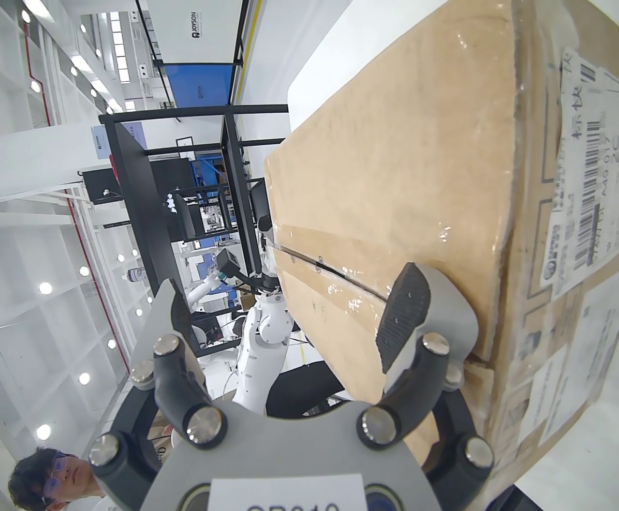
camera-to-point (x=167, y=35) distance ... 2.178 meters
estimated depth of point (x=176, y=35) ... 2.199 meters
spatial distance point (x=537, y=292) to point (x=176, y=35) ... 3.410 meters
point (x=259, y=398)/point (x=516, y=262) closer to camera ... point (x=516, y=262)
